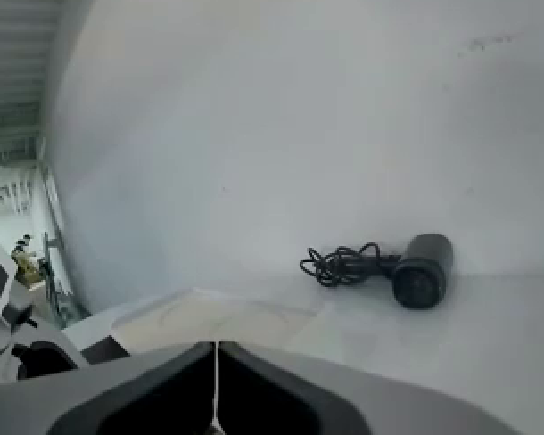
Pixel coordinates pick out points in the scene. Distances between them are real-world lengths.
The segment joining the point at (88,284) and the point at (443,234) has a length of 265.0 cm.
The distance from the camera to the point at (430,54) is 33.7 cm.
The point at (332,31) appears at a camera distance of 40.7 cm.
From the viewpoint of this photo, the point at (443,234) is 39.3 cm away.
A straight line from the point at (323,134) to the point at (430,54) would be 21.4 cm long.
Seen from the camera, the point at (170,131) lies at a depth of 75.4 cm.
